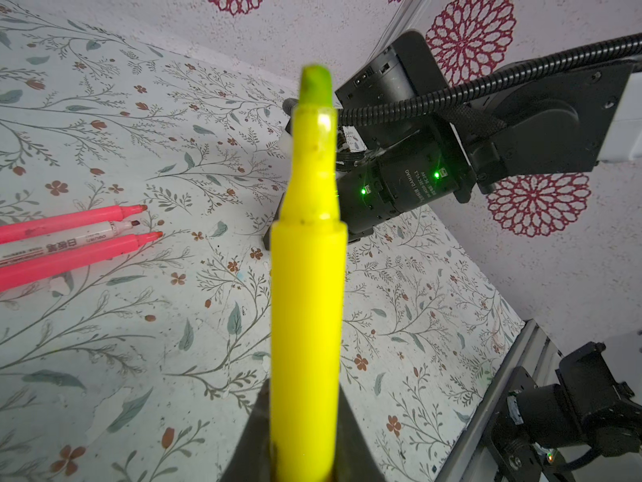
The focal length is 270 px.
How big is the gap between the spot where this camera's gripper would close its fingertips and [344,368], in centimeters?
22.1

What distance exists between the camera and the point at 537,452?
1.221 ft

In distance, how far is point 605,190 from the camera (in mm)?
542

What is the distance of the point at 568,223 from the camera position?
584 mm

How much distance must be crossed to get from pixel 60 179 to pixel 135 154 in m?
0.081

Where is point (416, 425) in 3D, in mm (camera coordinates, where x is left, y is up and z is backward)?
(-104, -190, -307)

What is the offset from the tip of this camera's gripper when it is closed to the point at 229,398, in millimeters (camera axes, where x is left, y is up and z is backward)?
(69, -72, -125)

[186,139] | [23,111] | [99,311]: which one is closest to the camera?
[99,311]

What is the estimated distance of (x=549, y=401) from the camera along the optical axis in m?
0.366

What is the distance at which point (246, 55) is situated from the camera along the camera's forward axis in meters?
0.610

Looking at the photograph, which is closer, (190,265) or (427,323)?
(190,265)

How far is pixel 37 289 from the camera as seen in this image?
7.37 inches

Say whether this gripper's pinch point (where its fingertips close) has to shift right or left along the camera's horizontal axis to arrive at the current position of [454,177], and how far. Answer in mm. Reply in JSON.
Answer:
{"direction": "right", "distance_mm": 110}

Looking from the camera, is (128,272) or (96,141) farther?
(96,141)

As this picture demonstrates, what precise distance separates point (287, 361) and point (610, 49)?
0.229 metres

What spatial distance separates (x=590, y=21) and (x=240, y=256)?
0.734 meters

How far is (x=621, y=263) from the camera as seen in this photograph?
544mm

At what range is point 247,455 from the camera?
0.200ft

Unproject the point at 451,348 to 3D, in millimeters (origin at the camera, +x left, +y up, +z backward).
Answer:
(-196, -151, -424)

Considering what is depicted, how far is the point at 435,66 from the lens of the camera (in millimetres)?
186

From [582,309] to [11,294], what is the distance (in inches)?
33.89

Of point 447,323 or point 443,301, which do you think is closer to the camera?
point 447,323

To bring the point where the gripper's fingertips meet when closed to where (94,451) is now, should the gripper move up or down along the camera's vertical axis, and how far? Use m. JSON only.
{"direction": "down", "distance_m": 0.074}

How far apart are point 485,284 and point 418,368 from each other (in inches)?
14.06

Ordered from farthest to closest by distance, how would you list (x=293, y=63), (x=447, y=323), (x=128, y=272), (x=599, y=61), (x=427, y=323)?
(x=293, y=63), (x=447, y=323), (x=427, y=323), (x=128, y=272), (x=599, y=61)

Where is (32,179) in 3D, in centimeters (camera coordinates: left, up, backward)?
(26.2, 5.2, -22.7)

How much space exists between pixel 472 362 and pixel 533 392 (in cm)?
7.4
